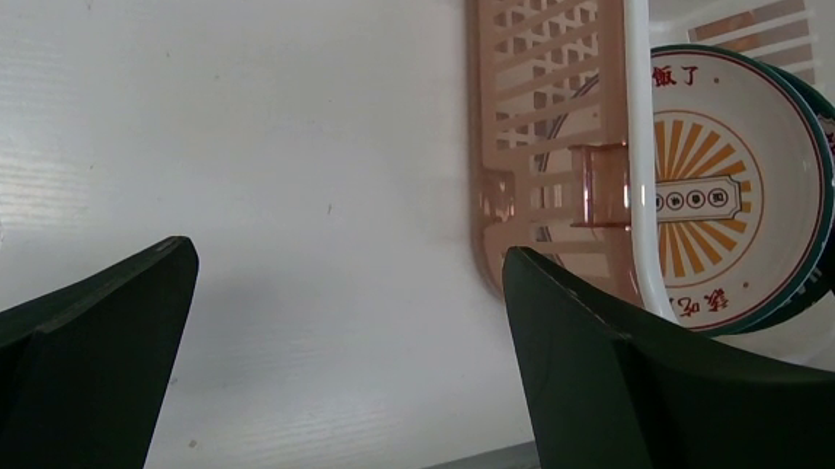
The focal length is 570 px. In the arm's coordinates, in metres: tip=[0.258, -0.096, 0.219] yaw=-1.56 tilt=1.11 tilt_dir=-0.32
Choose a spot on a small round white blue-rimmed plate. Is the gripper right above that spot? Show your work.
Small round white blue-rimmed plate: at (745, 194)
Where the gripper would land: (161, 255)
Gap right in the image ≈ 0.312 m
Gap up in the image ≈ 0.040 m
Image right, in the arm's axes = (cos(yaw), sin(yaw)) = (cos(-1.56), sin(-1.56)) = (0.011, -1.000)
Image up, in the arm's axes = (-sin(yaw), cos(yaw)) = (1.000, 0.011)
Move = gap right * image right + gap up * image up = 0.312 * (0.011, -1.000) + 0.040 * (1.000, 0.011) = (0.043, -0.312) m
Goal = tip + move = (0.258, -0.096) + (0.043, -0.312) = (0.301, -0.408) m
Distance to move = sqrt(0.043^2 + (-0.312)^2) = 0.315 m
Lined up (within 0.02 m)? 0.315 >= 0.02, so no
